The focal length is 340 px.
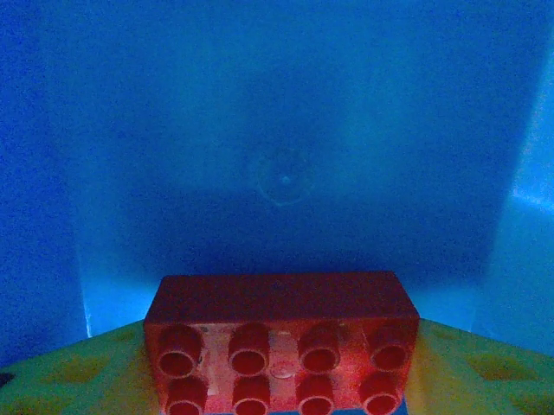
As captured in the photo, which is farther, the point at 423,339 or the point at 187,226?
the point at 187,226

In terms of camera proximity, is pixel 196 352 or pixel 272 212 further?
pixel 272 212

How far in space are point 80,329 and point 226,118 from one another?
8.0cm

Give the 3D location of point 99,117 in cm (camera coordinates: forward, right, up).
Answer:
(9.0, -4.7, 2.5)

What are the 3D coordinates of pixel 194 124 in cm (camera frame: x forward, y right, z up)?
(9.0, -2.2, 2.3)

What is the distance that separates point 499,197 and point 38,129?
0.12 meters

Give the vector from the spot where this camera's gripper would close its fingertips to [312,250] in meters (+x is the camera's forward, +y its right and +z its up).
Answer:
(0.007, 0.009, 0.023)

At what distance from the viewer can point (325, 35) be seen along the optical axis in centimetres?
8.3

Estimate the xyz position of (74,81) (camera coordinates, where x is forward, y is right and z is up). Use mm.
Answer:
(87, -53, 34)

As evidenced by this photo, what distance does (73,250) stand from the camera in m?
0.10

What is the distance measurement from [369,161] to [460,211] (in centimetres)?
3.0

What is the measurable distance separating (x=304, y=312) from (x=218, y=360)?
0.90 inches

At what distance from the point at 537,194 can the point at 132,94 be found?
0.358ft

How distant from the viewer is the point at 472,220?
9.7cm

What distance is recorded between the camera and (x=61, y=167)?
0.301 ft

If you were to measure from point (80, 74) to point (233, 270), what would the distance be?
6.7cm

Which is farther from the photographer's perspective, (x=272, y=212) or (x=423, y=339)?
(x=272, y=212)

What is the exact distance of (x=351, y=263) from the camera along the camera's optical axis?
0.10 m

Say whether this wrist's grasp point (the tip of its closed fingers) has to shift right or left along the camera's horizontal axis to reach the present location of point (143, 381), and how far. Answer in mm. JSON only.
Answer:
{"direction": "left", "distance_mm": 31}

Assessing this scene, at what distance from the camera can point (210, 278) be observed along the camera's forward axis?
0.289ft

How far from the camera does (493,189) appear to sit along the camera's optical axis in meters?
0.09

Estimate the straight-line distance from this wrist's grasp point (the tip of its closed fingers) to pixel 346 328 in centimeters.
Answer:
2.3

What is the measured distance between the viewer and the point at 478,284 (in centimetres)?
10.3

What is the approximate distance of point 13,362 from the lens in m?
0.08
